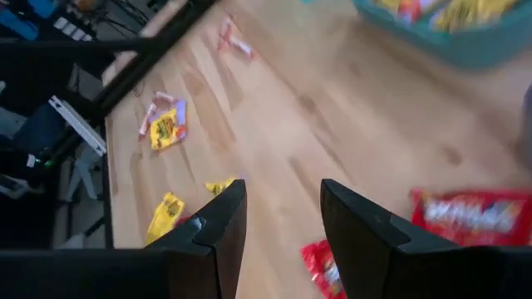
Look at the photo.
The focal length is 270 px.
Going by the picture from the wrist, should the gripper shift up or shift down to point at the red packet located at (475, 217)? The gripper, to aim squarely at the red packet located at (475, 217), must move in the image down.
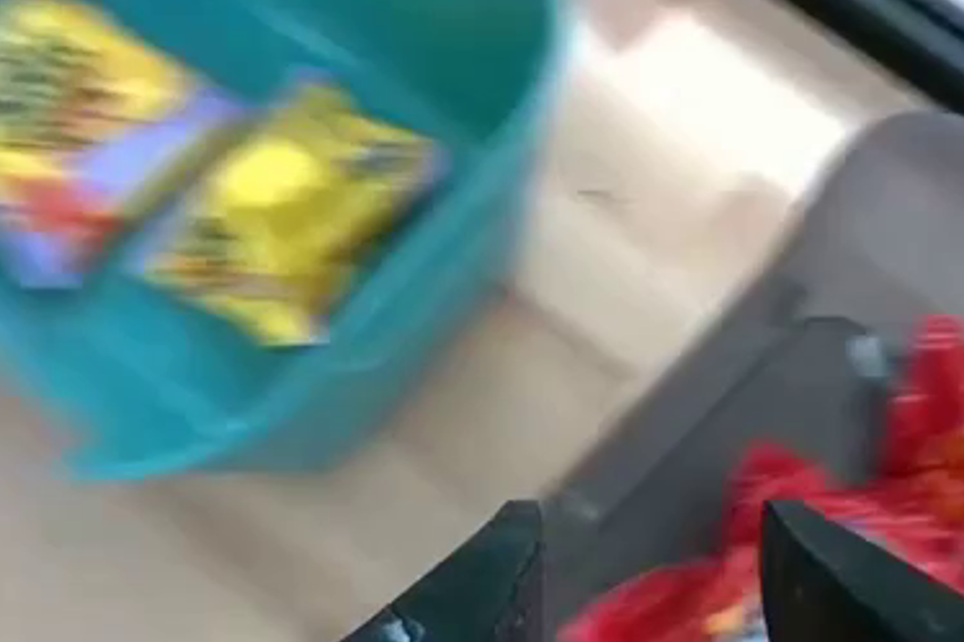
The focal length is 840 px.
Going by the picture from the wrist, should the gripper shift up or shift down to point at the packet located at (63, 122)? The gripper, to aim squarely at the packet located at (63, 122), must move in the image up.
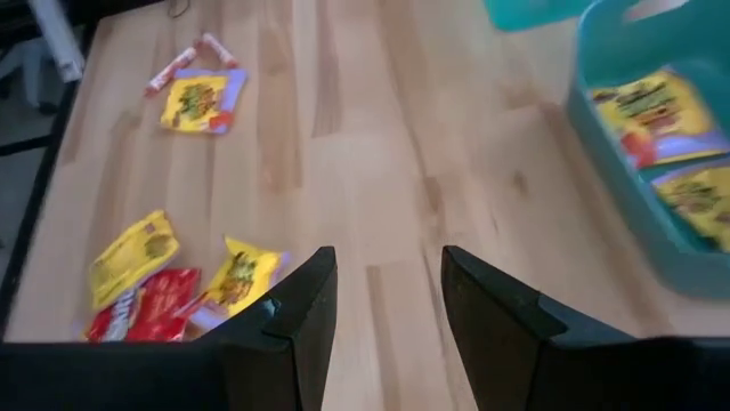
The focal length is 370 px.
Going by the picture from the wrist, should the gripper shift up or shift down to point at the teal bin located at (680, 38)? The gripper, to aim squarely at the teal bin located at (680, 38), must move in the image up.
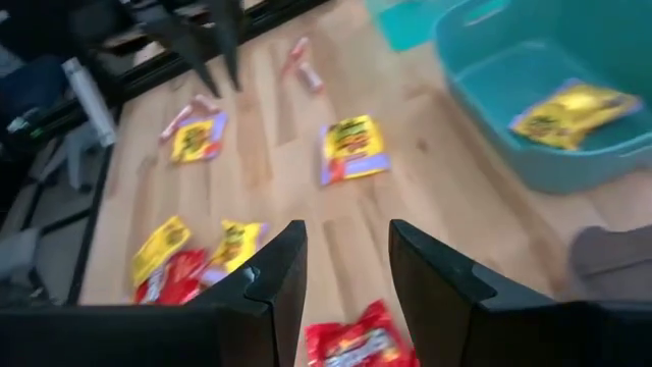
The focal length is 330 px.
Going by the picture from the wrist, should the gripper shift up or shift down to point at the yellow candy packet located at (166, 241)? The gripper, to aim squarely at the yellow candy packet located at (166, 241), must move in the image down.
